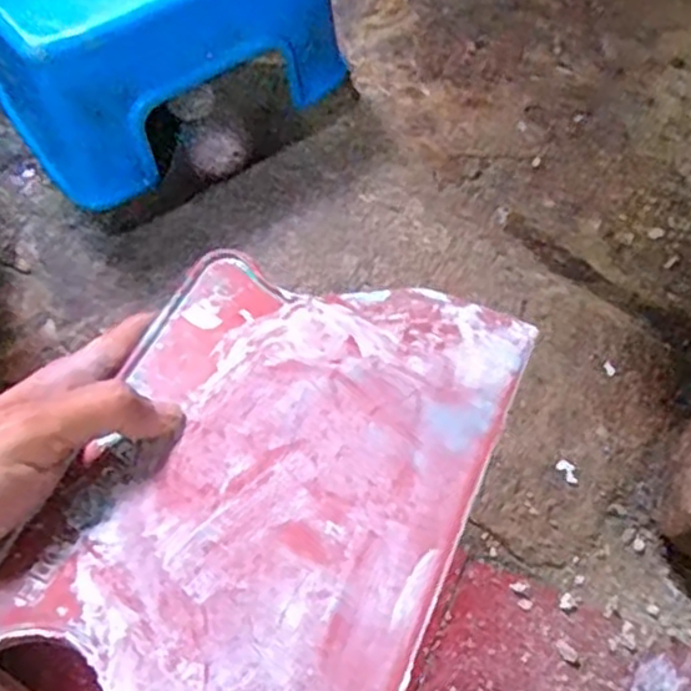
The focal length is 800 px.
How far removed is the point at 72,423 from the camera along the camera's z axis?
268 mm

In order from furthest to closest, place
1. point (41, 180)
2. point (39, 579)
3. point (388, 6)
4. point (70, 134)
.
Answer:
point (388, 6), point (41, 180), point (70, 134), point (39, 579)

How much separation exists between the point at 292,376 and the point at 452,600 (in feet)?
1.170

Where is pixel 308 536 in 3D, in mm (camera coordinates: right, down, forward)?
(-13, 66, 271)

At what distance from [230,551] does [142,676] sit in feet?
0.157

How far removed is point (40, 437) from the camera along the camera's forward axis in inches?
10.26

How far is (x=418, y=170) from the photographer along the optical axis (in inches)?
28.89

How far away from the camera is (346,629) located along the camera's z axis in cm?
25.2

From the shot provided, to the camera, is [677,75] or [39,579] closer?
[39,579]

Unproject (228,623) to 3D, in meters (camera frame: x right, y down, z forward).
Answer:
(-0.038, 0.090, 0.253)

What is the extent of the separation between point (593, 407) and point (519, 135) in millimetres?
272

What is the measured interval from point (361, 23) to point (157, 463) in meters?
0.620

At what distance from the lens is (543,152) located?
2.460 feet

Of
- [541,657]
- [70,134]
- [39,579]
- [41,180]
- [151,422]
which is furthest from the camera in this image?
[41,180]

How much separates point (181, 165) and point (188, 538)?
514 millimetres

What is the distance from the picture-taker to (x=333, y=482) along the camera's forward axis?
28.4 cm

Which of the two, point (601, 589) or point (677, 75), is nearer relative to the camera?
point (601, 589)

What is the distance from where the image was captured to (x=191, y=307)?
330mm

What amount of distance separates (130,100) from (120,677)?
0.529m

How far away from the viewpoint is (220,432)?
11.69 inches

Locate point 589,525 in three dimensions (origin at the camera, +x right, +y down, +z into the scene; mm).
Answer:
(192, 142, 611)

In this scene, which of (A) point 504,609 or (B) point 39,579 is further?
(A) point 504,609

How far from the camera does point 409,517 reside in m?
0.277
